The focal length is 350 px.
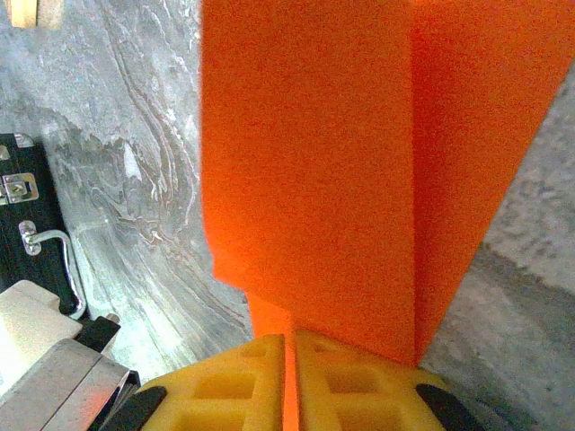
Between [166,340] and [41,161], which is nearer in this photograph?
[166,340]

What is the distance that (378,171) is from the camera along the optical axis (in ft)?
0.208

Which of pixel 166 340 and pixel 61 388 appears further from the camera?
pixel 166 340

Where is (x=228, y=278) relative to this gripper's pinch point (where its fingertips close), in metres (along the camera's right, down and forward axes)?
(-0.020, -0.016, 0.016)

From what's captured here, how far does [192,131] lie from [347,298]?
0.247ft

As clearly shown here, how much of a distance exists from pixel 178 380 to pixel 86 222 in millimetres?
263

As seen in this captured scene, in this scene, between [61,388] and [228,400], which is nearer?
[228,400]

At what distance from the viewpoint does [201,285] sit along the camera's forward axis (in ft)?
0.458

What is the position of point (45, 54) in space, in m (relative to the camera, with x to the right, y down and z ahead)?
(-0.178, -0.118, 0.254)

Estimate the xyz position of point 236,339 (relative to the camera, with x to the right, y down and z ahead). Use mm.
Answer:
(-19, 45, 128)

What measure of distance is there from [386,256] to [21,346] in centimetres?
11.1

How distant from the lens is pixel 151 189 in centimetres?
15.7

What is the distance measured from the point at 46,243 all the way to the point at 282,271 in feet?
1.212

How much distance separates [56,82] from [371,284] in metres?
0.278

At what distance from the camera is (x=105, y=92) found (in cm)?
17.2

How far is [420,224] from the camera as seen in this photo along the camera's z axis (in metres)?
0.061

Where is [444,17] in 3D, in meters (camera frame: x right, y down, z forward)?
(0.023, -0.029, 0.051)

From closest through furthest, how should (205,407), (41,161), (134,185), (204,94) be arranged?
(205,407) < (204,94) < (134,185) < (41,161)

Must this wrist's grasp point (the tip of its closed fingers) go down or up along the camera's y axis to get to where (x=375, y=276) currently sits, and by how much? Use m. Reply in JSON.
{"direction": "up", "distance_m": 0.024}

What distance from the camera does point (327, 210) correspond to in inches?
2.88

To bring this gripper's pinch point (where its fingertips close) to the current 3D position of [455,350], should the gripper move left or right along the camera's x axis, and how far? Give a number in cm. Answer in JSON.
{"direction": "right", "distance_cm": 2.9}

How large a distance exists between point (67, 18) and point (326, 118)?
20.0cm

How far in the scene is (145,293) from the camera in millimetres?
204

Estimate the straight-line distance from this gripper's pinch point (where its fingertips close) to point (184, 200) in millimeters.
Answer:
70

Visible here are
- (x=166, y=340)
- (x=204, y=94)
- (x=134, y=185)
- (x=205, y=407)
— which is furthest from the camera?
(x=166, y=340)

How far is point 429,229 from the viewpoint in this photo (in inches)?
2.36

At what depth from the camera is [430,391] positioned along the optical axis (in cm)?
6.1
